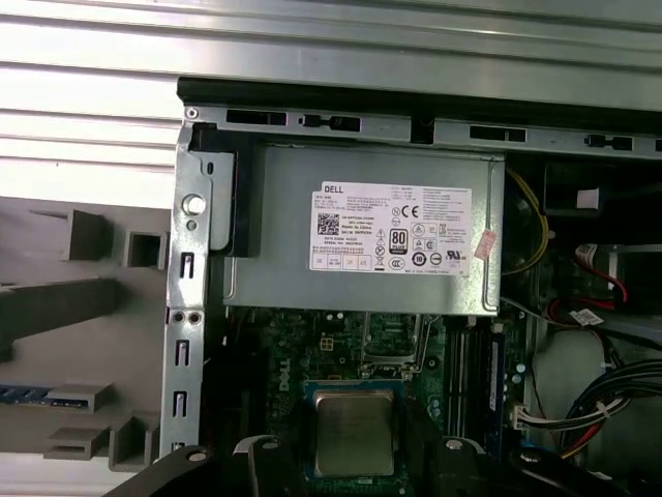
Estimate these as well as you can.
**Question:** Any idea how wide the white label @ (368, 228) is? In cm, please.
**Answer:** About 4.2 centimeters.

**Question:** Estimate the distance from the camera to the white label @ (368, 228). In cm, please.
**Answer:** About 19.6 centimeters.

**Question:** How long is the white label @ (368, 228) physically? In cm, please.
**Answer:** About 7.7 centimeters.

